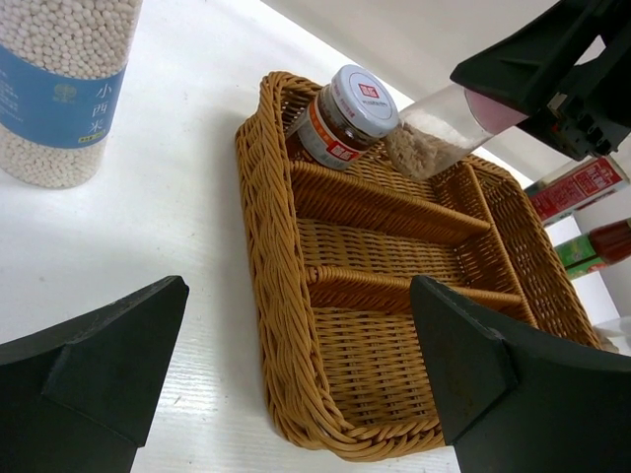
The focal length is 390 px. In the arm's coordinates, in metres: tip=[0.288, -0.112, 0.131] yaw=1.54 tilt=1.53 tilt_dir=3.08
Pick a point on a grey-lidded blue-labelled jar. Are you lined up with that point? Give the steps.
Grey-lidded blue-labelled jar: at (64, 88)
Going straight down, the gripper lands at: (189, 367)
Offset right in the picture ≈ -0.107 m
Offset up in the picture ≈ 0.085 m
Picture right, in the arm's axes = (cos(yaw), sin(yaw)) = (cos(1.54), sin(1.54)) = (0.031, 1.000)
Picture up, in the arm's axes = (-sin(yaw), cos(yaw)) = (-1.000, 0.031)
Move = offset right × picture right + offset up × picture up = -0.107 × (0.031, 1.000) + 0.085 × (-1.000, 0.031) = (-0.088, -0.104) m
New position = tip + move = (0.288, -0.112) + (-0.088, -0.104) = (0.200, -0.216) m
Length of the move = √((-0.088)² + (-0.104)²) = 0.136 m
Lined up (within 0.02 m)? 0.136 ≥ 0.02, so no
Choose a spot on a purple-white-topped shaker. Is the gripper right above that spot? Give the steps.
Purple-white-topped shaker: at (444, 132)
Going straight down, the gripper lands at: (189, 367)
Offset right in the picture ≈ 0.121 m
Offset up in the picture ≈ 0.165 m
Picture right, in the arm's axes = (cos(yaw), sin(yaw)) = (cos(1.54), sin(1.54)) = (0.031, 1.000)
Picture up, in the arm's axes = (-sin(yaw), cos(yaw)) = (-1.000, 0.031)
Move = offset right × picture right + offset up × picture up = 0.121 × (0.031, 1.000) + 0.165 × (-1.000, 0.031) = (-0.161, 0.126) m
New position = tip + move = (0.288, -0.112) + (-0.161, 0.126) = (0.127, 0.014) m
Length of the move = √((-0.161)² + 0.126²) = 0.204 m
Lined up (within 0.02 m)? 0.204 ≥ 0.02, so no
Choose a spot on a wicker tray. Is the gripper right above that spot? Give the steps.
Wicker tray: at (259, 228)
Going straight down, the gripper lands at: (189, 367)
Offset right in the picture ≈ 0.026 m
Offset up in the picture ≈ 0.101 m
Picture right, in the arm's axes = (cos(yaw), sin(yaw)) = (cos(1.54), sin(1.54)) = (0.031, 1.000)
Picture up, in the arm's axes = (-sin(yaw), cos(yaw)) = (-1.000, 0.031)
Move = offset right × picture right + offset up × picture up = 0.026 × (0.031, 1.000) + 0.101 × (-1.000, 0.031) = (-0.100, 0.029) m
New position = tip + move = (0.288, -0.112) + (-0.100, 0.029) = (0.188, -0.083) m
Length of the move = √((-0.100)² + 0.029²) = 0.104 m
Lined up (within 0.02 m)? 0.104 ≥ 0.02, so no
